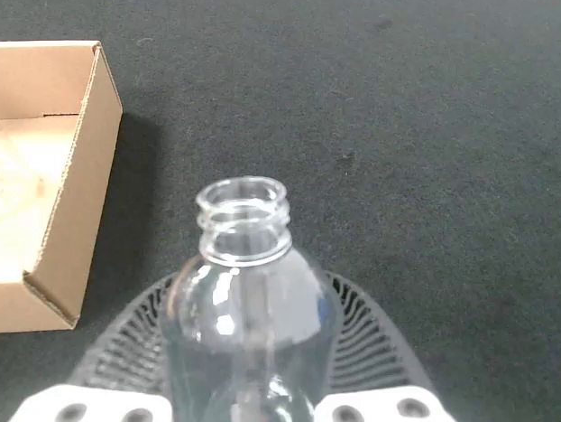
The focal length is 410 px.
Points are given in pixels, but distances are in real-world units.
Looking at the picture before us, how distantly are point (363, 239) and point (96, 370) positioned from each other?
144 mm

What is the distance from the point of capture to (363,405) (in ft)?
0.302

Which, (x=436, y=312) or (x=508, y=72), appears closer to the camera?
(x=436, y=312)

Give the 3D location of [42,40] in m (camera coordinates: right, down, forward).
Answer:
(-0.183, -0.131, 0.311)

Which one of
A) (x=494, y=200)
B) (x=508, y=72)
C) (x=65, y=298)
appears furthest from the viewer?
(x=508, y=72)

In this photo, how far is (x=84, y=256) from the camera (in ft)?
0.636

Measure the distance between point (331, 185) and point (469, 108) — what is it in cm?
11.0

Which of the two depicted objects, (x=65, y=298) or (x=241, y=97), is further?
(x=241, y=97)

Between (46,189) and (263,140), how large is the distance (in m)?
0.128

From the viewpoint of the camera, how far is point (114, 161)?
0.793ft

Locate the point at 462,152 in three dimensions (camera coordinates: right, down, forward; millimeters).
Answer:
(107, -34, 243)

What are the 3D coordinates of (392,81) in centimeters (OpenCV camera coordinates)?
(7.5, -8.7, 27.7)

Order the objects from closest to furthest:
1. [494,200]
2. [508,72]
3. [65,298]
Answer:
1. [65,298]
2. [494,200]
3. [508,72]

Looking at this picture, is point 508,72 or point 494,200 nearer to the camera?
point 494,200

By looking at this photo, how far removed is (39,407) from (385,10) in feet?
1.120

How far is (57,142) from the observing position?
0.250 m

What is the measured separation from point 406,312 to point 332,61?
7.09 inches

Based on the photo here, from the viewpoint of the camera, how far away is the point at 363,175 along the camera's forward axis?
0.769 feet

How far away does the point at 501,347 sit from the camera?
0.185 meters

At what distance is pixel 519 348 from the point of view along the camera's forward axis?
185 millimetres

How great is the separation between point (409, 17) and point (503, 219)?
0.190 m

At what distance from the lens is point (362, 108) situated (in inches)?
10.36

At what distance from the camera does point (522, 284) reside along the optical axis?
20.0 cm
